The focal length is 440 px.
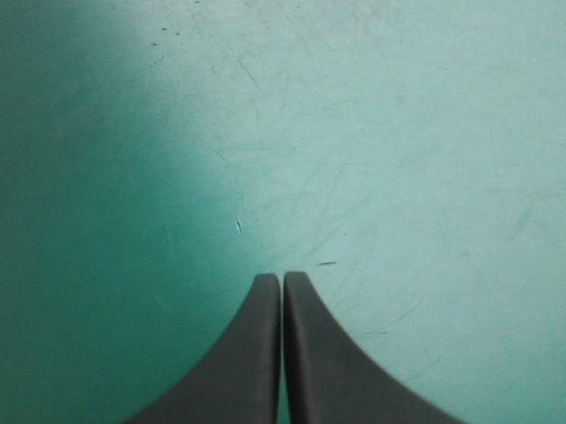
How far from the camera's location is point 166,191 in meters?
0.240

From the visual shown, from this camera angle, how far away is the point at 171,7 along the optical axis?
0.278 meters

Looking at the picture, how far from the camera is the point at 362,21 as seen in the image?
26.4 centimetres

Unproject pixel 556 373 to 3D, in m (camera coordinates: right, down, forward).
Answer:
(0.119, 0.070, 0.201)

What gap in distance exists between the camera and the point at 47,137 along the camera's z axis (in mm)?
256

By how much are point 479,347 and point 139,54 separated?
0.245 m

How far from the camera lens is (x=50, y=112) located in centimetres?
26.1

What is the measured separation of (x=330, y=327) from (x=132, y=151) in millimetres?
194

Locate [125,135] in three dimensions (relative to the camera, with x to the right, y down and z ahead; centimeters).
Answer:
(-9.0, -4.4, 25.3)

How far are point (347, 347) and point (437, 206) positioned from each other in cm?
16.1

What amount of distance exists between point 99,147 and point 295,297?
0.193 meters

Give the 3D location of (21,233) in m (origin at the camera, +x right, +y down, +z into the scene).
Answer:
(-0.139, 0.011, 0.239)

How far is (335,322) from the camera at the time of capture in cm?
9.1

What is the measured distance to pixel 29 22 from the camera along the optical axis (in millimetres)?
283

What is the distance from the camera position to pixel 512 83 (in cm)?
24.4

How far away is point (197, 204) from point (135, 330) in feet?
0.225

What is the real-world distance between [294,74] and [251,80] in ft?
0.084

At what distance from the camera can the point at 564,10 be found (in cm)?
25.5
